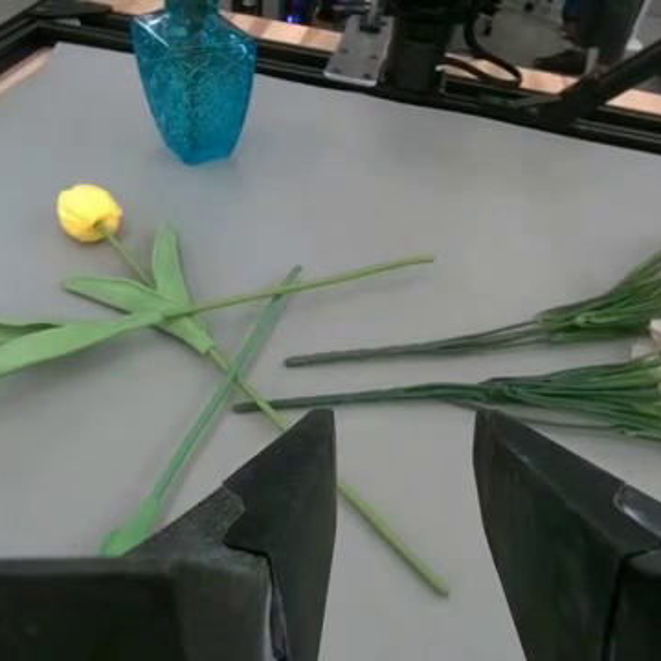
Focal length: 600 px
Input: Dragging a cursor across the photo from the left edge to the right edge, which would it pass first, the blue vase or the broad green leaf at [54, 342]?
Output: the broad green leaf
Input: The blue vase lands on which side, left or right, if the image is flipped side-to-side?
Output: right
Input: Would pulling the broad green leaf to the right bring it closer to the centre of the photo?
Output: yes
